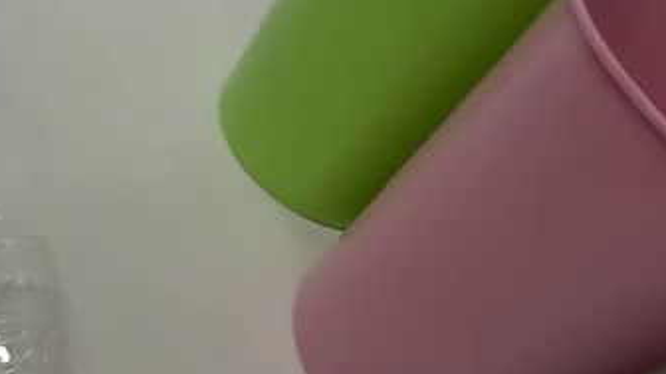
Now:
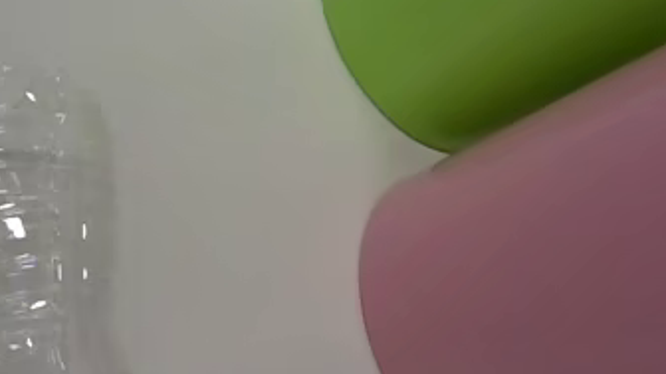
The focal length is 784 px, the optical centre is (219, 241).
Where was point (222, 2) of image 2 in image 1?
[138, 147]
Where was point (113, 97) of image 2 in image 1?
[59, 230]
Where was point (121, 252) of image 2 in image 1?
[84, 344]
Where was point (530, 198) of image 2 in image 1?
[394, 229]
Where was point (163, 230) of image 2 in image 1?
[116, 323]
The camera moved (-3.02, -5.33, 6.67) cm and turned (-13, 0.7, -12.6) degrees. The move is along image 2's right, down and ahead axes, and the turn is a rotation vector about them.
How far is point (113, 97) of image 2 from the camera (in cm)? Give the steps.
Same point in image 1: (59, 230)
Lens distortion: small
With the camera's turn undone = (59, 230) rotated by (13, -0.7, 12.6) degrees = (70, 12)
Parallax in y = 12 − 97 = -85 px
Pixels from centre = 12 − 241 = -229 px
Depth = (focal length × move down − pixels from centre × move ahead) / parallax = (784 × (-5.33) − (-229) × 6.67) / (-85) = (-4178.72 − (-1527.43)) / (-85) = -2651.29 / (-85) = 31.2 cm
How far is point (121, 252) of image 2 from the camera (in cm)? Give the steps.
Same point in image 1: (84, 344)
Lens distortion: small
With the camera's turn undone = (84, 344) rotated by (13, -0.7, 12.6) degrees = (74, 134)
Parallax in y = 134 − 252 = -118 px
Pixels from centre = 134 − 241 = -107 px
Depth = (focal length × move down − pixels from centre × move ahead) / parallax = (784 × (-5.33) − (-107) × 6.67) / (-118) = (-4178.72 − (-713.69)) / (-118) = -3465.03 / (-118) = 29.4 cm
